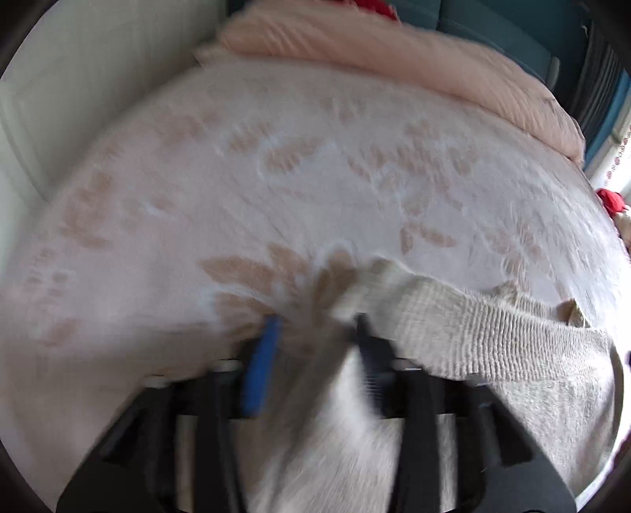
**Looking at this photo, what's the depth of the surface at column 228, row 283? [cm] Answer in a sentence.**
Along the camera's viewing axis, the surface at column 228, row 283 is 16.0 cm out.

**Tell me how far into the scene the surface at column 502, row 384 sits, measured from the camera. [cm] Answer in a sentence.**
The z-distance from the camera to the surface at column 502, row 384 is 13.0 cm.

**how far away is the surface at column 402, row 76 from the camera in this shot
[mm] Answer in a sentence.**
In camera coordinates, the surface at column 402, row 76 has a depth of 498 mm.

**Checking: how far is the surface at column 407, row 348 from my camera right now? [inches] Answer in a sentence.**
The distance from the camera to the surface at column 407, row 348 is 5.8 in.

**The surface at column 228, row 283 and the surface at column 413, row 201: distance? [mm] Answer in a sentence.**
From the surface at column 228, row 283 to the surface at column 413, row 201 it is 189 mm.

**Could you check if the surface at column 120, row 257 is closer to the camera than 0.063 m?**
No.

